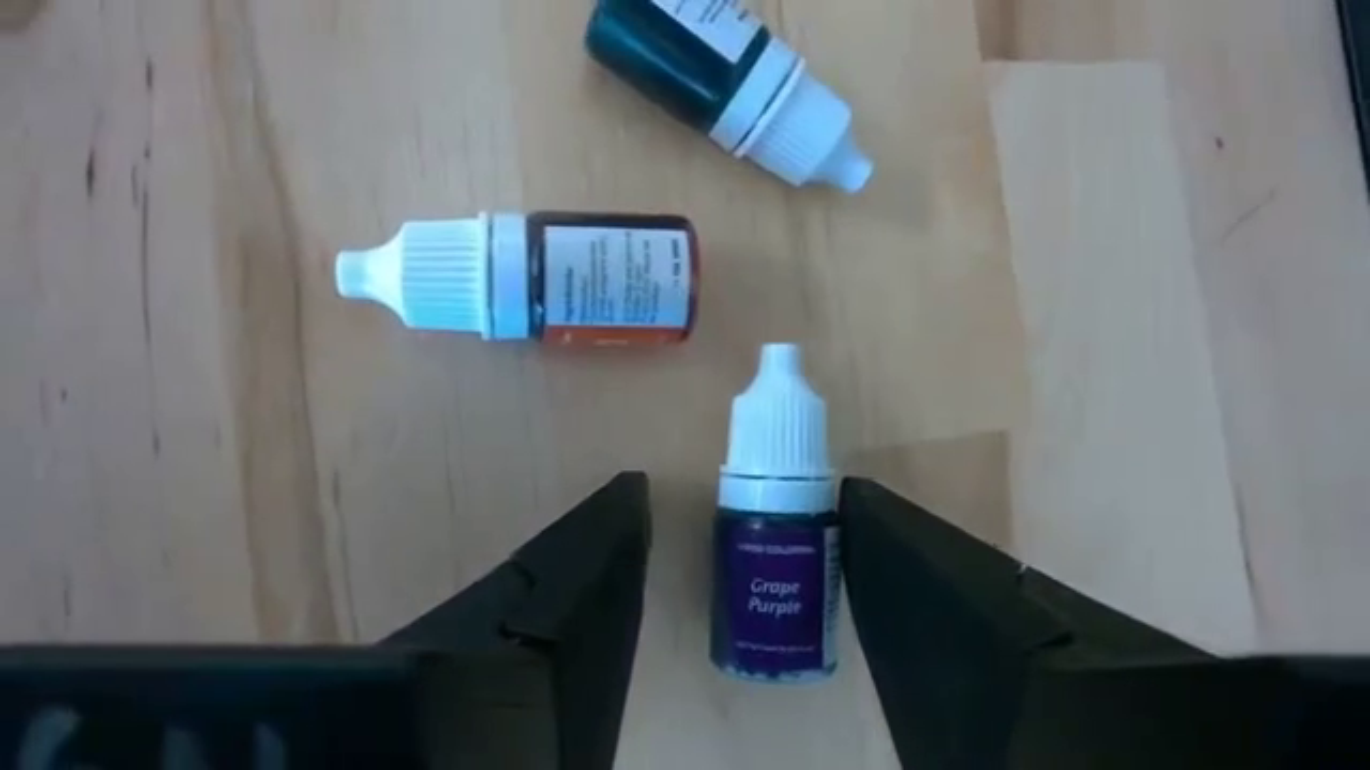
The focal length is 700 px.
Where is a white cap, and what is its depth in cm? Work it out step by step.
Location: (444, 274)
Opposite edges: (337, 275), (527, 275)
Size in pixels = 527 - 337 = 190 px
Physical size: about 2.5 cm
Depth = focal length * physical size / size in pixels = 700 * 2.5 / 190 = 9.2 cm
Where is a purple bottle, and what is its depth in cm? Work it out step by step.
Location: (778, 570)
Opposite edges: (773, 681), (786, 346)
Size in pixels = sqrt((786 - 773)^2 + (681 - 346)^2) = 335 px
Physical size: about 4.6 cm
Depth = focal length * physical size / size in pixels = 700 * 4.6 / 335 = 9.6 cm
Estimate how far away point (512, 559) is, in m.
0.074
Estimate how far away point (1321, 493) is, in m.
0.137
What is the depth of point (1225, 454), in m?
0.131
